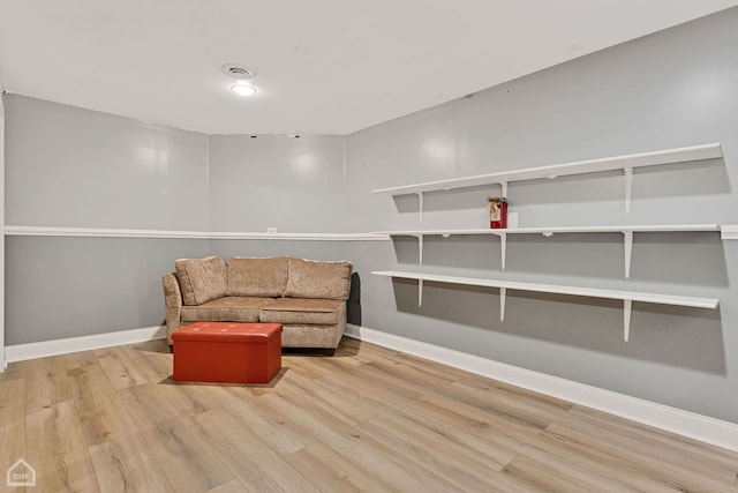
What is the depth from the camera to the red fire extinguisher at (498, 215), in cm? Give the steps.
Edge pixels: (498, 197), (498, 228)
Actual span across the view ≈ 24.5 cm
Span in the image = 228 − 197 = 31 px
Focal length ≈ 370 px
Depth = focal length × actual span / span in the image = 370 × 24.5 / 31 = 292.4 cm
